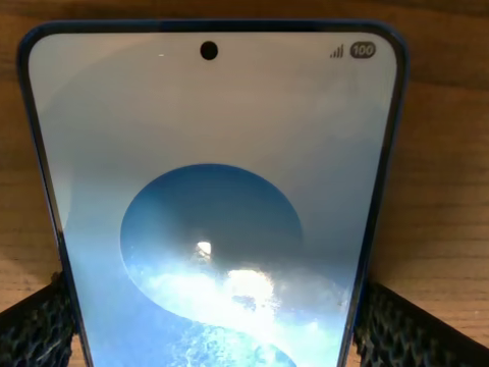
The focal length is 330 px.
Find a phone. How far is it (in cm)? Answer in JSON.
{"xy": [213, 122], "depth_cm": 7.0}
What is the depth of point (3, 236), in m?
0.089
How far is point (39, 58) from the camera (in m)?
0.067
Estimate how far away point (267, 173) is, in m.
0.075
